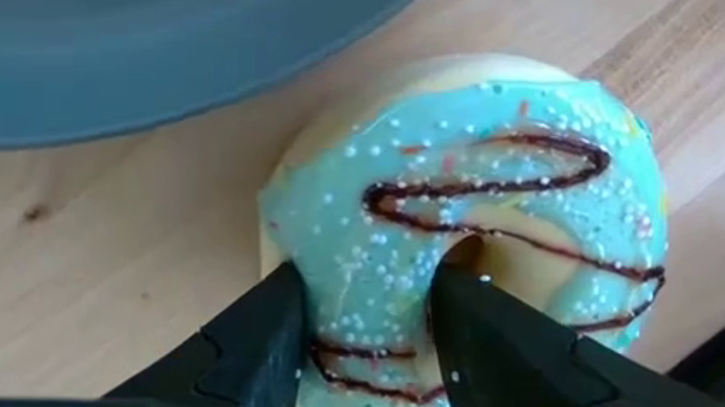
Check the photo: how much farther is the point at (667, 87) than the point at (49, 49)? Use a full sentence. The point at (667, 87) is more remote from the camera than the point at (49, 49) by 42 millimeters.
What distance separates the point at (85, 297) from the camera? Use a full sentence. The point at (85, 297) is at a depth of 98 millimeters.
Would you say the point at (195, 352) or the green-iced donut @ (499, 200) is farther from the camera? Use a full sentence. Between the point at (195, 352) and the green-iced donut @ (499, 200), the more distant from the lens is the green-iced donut @ (499, 200).
